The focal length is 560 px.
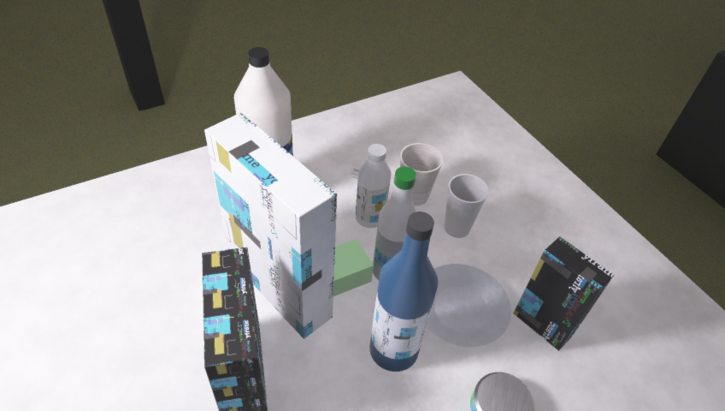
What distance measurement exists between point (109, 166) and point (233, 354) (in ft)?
6.274

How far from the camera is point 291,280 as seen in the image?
0.768m

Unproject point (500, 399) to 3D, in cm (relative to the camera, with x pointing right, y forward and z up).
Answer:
(19.2, 77.4, -26.9)

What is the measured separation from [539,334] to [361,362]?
0.946 feet

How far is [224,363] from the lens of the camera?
0.613 meters

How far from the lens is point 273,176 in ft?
2.243

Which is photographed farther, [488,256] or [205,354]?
[488,256]

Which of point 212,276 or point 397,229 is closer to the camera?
point 212,276

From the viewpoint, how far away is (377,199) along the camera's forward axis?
957mm

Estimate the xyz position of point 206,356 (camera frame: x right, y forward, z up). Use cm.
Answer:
(-17.3, 61.7, -16.7)

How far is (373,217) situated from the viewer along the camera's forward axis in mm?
991

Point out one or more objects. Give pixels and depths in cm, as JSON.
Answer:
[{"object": "box", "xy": [276, 220], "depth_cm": 70.0}, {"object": "cup", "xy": [421, 162], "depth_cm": 105.0}, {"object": "plate", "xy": [468, 306], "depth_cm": 90.8}, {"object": "bottle", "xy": [372, 187], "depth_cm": 93.4}]

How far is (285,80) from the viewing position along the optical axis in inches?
107.93

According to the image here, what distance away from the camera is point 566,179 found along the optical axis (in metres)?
1.131

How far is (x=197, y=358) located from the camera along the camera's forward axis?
82.5 cm

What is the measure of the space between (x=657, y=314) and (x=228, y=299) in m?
0.704

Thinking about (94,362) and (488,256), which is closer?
(94,362)

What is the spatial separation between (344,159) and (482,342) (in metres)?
0.467
